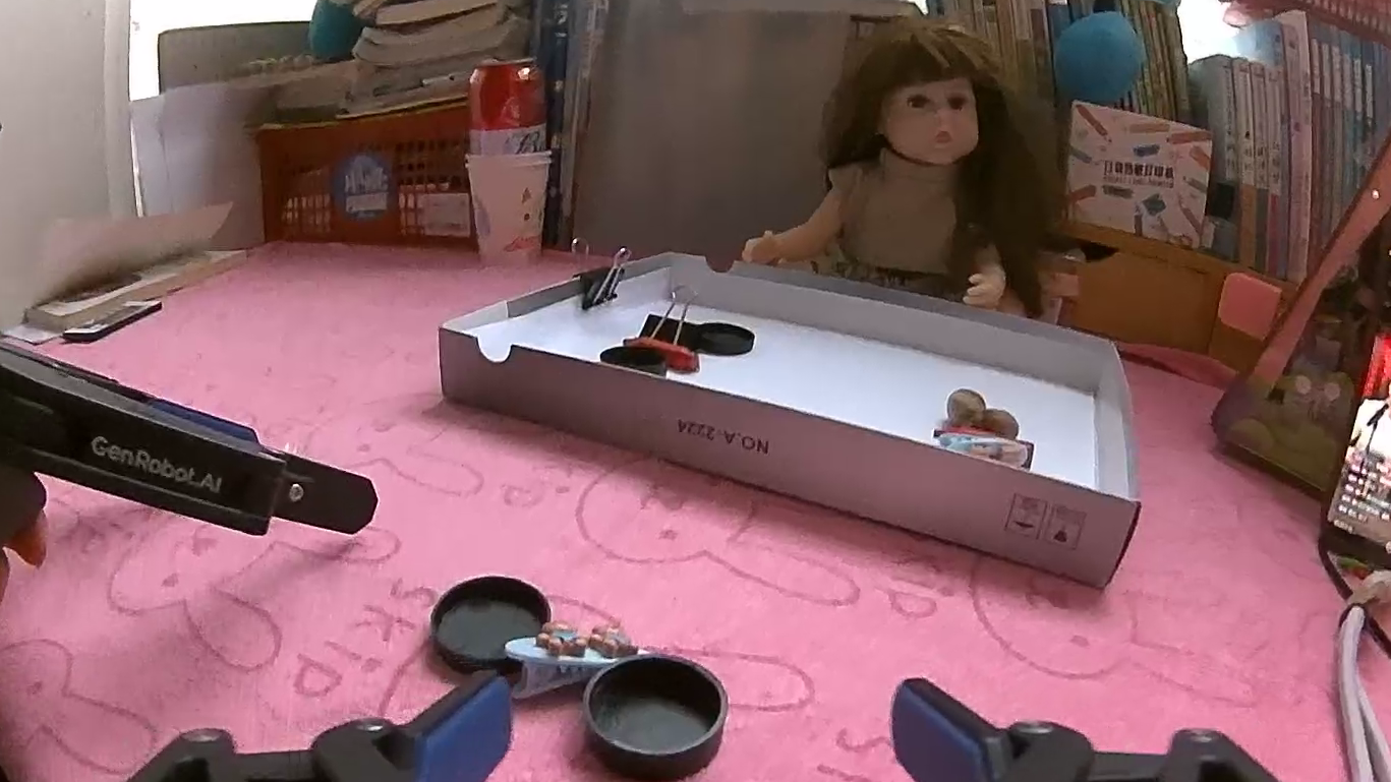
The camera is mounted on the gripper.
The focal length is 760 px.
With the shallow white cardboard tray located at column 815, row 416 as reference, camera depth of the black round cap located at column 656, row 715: closer.
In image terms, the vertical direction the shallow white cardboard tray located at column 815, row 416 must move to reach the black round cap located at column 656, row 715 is down.
